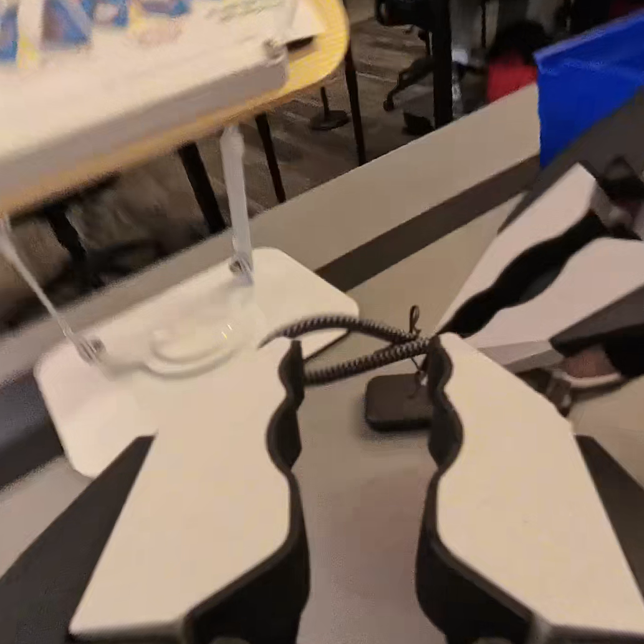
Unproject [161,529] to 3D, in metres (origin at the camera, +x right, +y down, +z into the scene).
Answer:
(-0.023, 0.031, 0.073)

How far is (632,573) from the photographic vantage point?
0.197ft

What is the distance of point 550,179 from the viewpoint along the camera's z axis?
19.8 centimetres

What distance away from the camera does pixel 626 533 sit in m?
0.07

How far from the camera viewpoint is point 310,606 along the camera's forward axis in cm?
22.7

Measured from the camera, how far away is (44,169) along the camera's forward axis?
263 millimetres

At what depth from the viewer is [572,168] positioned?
193 mm

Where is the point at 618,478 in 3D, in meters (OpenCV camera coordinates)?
(0.049, 0.026, 0.075)

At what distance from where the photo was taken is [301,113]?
340.4cm

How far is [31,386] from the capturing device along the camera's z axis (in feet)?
1.35

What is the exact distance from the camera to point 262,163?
2892 mm
